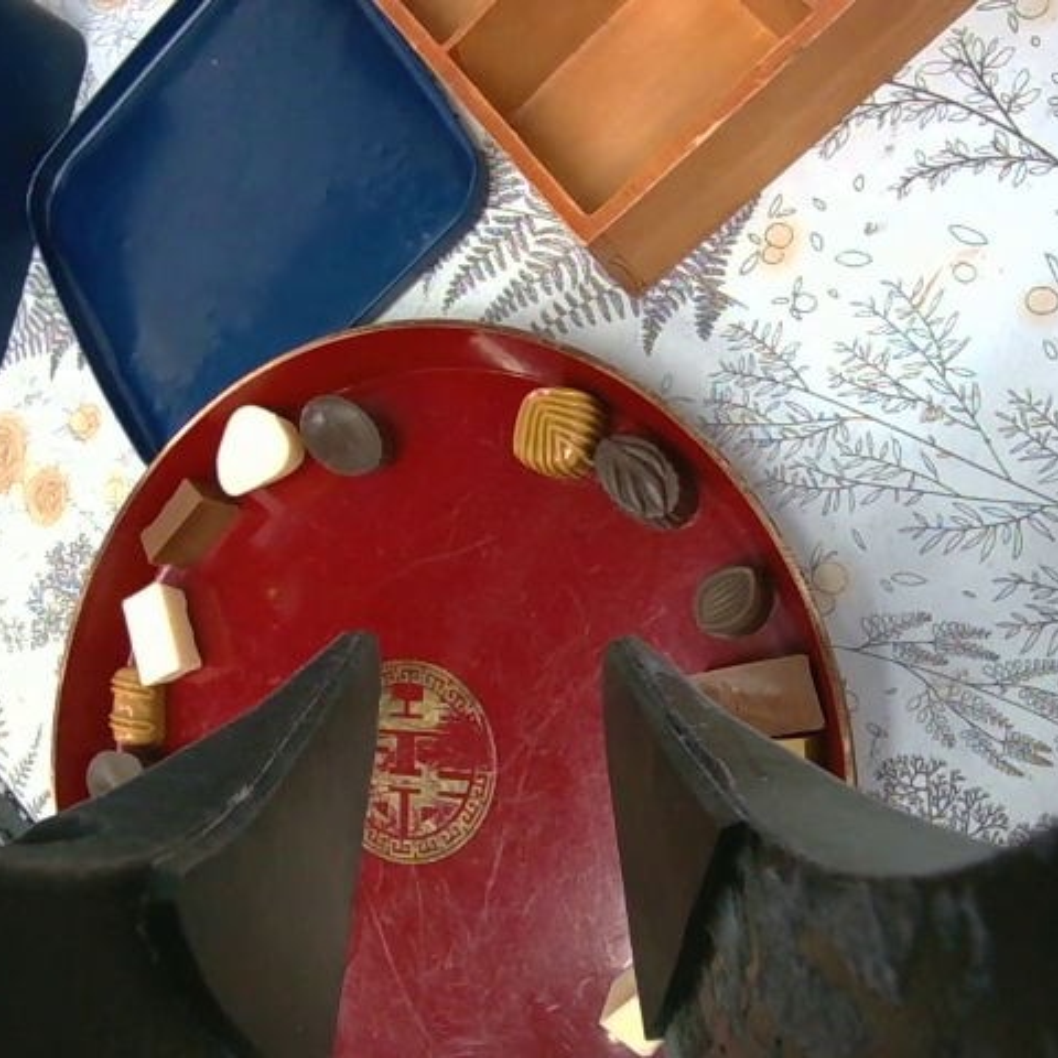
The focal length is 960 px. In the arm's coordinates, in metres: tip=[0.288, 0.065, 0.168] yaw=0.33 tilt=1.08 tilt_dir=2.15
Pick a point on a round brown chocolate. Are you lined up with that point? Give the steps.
Round brown chocolate: pixel (344, 441)
Going straight down, the gripper lands at: (719, 666)
Gap right in the picture ≈ -0.125 m
Gap up in the picture ≈ 0.081 m
Picture right, in the arm's axes = (cos(yaw), sin(yaw)) = (cos(0.33), sin(0.33)) = (0.946, 0.324)
Picture up, in the arm's axes = (-sin(yaw), cos(yaw)) = (-0.324, 0.946)
Move = gap right × picture right + gap up × picture up = -0.125 × (0.946, 0.324) + 0.081 × (-0.324, 0.946) = (-0.144, 0.036) m
Goal = tip + move = (0.288, 0.065) + (-0.144, 0.036) = (0.144, 0.101) m
Length of the move = √((-0.144)² + 0.036²) = 0.148 m
Lined up (within 0.02 m)? 0.148 ≥ 0.02, so no
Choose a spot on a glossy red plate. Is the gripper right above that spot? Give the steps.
Glossy red plate: pixel (481, 560)
Going straight down, the gripper lands at: (719, 666)
Gap right in the picture ≈ -0.079 m
Gap up in the picture ≈ 0.038 m
Picture right, in the arm's axes = (cos(yaw), sin(yaw)) = (cos(0.33), sin(0.33)) = (0.946, 0.324)
Picture up, in the arm's axes = (-sin(yaw), cos(yaw)) = (-0.324, 0.946)
Move = gap right × picture right + gap up × picture up = -0.079 × (0.946, 0.324) + 0.038 × (-0.324, 0.946) = (-0.087, 0.010) m
Goal = tip + move = (0.288, 0.065) + (-0.087, 0.010) = (0.201, 0.075) m
Length of the move = √((-0.087)² + 0.010²) = 0.088 m
Lined up (within 0.02 m)? 0.088 ≥ 0.02, so no
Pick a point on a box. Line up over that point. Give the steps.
Box: pixel (651, 100)
Going straight down, the gripper lands at: (719, 666)
Gap right in the picture ≈ -0.012 m
Gap up in the picture ≈ 0.189 m
Picture right, in the arm's axes = (cos(yaw), sin(yaw)) = (cos(0.33), sin(0.33)) = (0.946, 0.324)
Picture up, in the arm's axes = (-sin(yaw), cos(yaw)) = (-0.324, 0.946)
Move = gap right × picture right + gap up × picture up = -0.012 × (0.946, 0.324) + 0.189 × (-0.324, 0.946) = (-0.073, 0.175) m
Goal = tip + move = (0.288, 0.065) + (-0.073, 0.175) = (0.215, 0.240) m
Length of the move = √((-0.073)² + 0.175²) = 0.190 m
Lined up before the move (within 0.02 m)? 0.190 ≥ 0.02, so no
